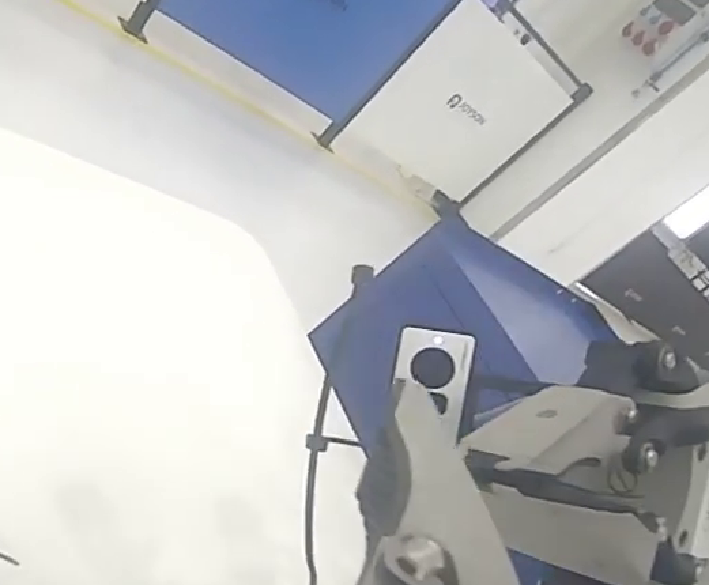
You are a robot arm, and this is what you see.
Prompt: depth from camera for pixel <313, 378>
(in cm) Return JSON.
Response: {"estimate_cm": 63.8}

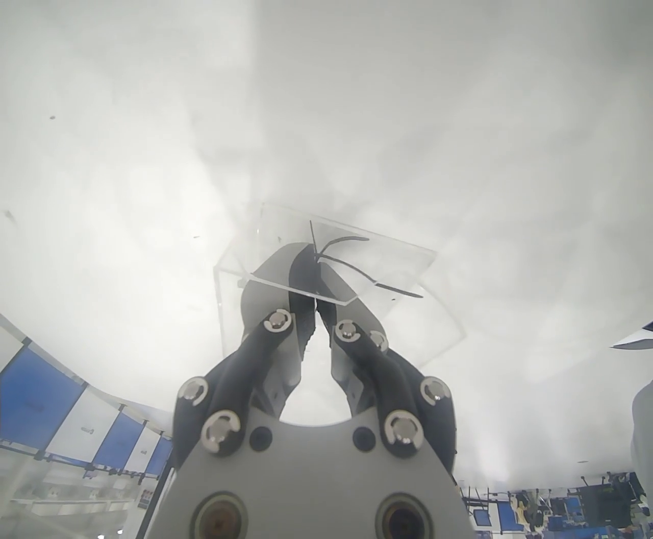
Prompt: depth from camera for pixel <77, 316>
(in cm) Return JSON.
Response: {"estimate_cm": 23.6}

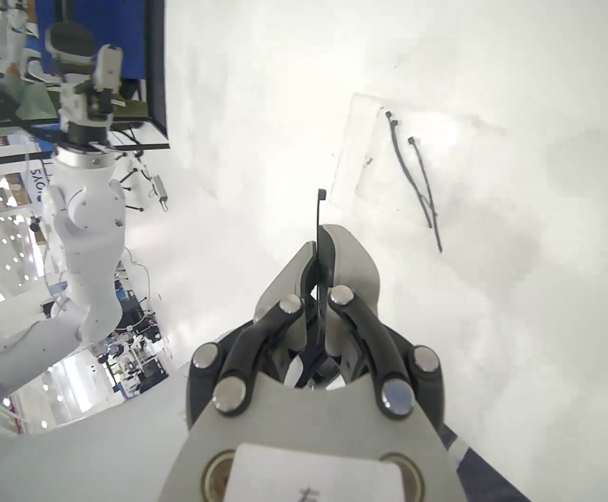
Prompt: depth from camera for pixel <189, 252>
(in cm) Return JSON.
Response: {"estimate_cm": 236.9}

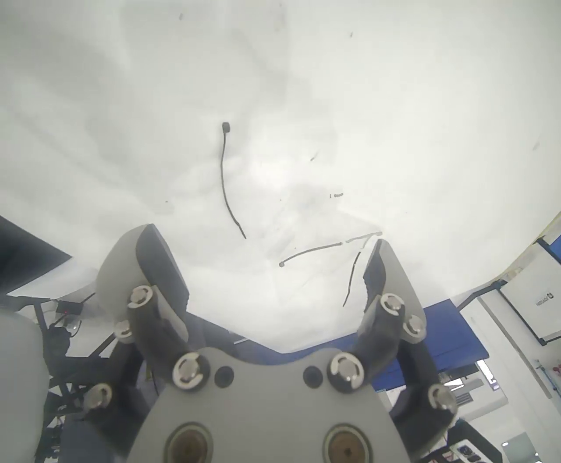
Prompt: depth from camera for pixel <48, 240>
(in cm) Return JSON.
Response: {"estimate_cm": 13.9}

